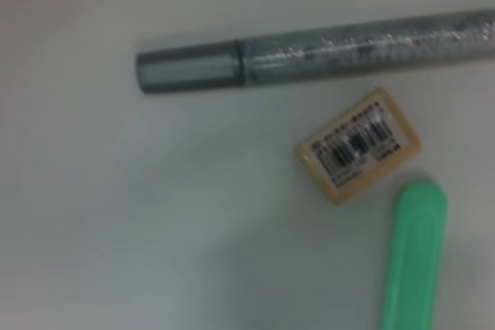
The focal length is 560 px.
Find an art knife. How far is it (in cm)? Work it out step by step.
Location: (410, 306)
Endpoints: (384, 306), (432, 313)
Apparent size = sqrt((432 - 384)**2 + (313 - 306)**2) = 49 px
Physical size ~ 1.5 cm
Distance = focal length * physical size / apparent size = 560 * 1.5 / 49 = 17.1 cm
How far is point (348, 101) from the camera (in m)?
0.177
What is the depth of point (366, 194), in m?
0.180
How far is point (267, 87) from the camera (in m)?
0.178
